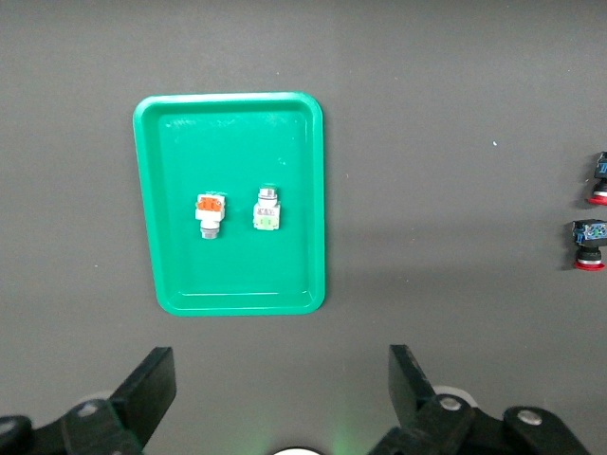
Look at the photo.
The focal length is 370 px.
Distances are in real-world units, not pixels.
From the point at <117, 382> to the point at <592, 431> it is 86 cm.
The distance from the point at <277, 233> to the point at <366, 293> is 18 cm.
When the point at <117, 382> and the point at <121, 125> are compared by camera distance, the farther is the point at <117, 382>.
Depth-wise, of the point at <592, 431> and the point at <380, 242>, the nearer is the point at <380, 242>.
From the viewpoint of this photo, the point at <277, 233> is 57 cm away.
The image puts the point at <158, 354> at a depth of 14 cm.
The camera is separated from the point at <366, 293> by 60 cm.
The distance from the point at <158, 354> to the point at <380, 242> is 47 cm.
